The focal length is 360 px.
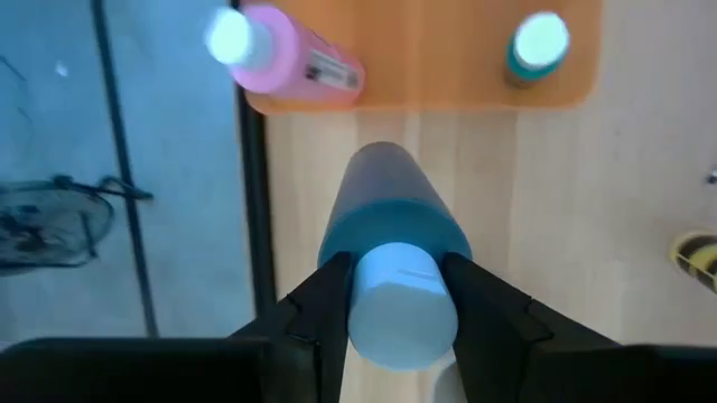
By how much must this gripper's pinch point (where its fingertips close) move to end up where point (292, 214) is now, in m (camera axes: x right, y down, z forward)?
(-0.083, -0.009, 0.275)

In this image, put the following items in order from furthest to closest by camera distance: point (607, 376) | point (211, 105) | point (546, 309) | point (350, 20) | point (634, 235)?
point (211, 105) → point (350, 20) → point (634, 235) → point (546, 309) → point (607, 376)

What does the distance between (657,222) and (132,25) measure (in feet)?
5.783

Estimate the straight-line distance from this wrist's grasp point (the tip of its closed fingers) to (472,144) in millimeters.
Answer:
234

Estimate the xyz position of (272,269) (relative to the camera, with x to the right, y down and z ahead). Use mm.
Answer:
(-99, 72, 405)

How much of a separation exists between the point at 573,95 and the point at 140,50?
163.7 centimetres

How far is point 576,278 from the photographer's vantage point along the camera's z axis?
30.9cm

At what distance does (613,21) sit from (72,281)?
7.673 feet

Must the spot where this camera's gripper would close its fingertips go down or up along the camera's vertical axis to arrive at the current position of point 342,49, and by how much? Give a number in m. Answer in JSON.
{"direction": "up", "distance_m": 0.142}

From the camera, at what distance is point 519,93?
296 millimetres

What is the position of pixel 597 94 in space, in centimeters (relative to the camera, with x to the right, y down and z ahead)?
(18.3, -8.6, 27.9)

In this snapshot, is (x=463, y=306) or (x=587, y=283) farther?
(x=587, y=283)

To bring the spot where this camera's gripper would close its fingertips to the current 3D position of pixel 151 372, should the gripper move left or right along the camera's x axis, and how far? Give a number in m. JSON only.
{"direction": "left", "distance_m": 0.031}

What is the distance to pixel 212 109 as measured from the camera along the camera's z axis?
1.370 metres

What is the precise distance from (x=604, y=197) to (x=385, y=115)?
0.195 metres

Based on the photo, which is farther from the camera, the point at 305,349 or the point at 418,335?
the point at 418,335

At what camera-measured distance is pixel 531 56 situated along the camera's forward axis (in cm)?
20.1

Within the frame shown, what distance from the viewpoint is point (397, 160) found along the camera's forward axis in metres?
0.172

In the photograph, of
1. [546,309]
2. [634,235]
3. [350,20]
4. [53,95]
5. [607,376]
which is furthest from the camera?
[53,95]

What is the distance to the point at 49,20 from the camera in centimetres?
154.8

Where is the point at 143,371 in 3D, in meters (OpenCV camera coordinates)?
(-0.022, 0.016, 0.036)

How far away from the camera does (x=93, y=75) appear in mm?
1528

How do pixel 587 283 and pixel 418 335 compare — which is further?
pixel 587 283

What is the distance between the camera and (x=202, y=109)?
138.5 cm

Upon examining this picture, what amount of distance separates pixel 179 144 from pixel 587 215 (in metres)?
1.495

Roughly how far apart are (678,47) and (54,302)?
8.397ft

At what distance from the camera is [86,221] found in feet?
5.139
